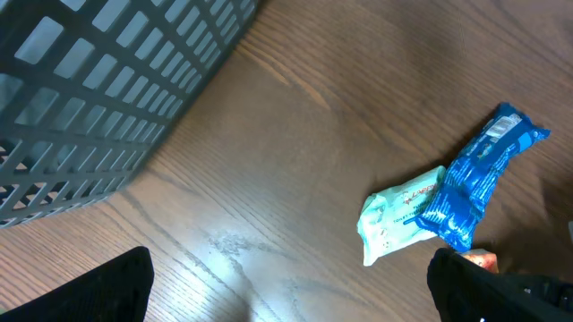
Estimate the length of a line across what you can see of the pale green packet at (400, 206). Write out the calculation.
Real size ≈ 6.5 cm
Edges: (392, 187), (415, 241)
Size in pixels = √((415 - 392)² + (241 - 187)²) = 59 px
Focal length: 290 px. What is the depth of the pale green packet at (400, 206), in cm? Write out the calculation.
Depth = focal length × real size / size in pixels = 290 × 6.5 / 59 = 31.9 cm
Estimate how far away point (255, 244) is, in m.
0.369
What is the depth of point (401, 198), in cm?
33.3
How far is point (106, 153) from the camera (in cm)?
26.4
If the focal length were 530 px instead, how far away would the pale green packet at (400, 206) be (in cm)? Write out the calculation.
Depth = focal length × real size / size in pixels = 530 × 6.5 / 59 = 58.4 cm
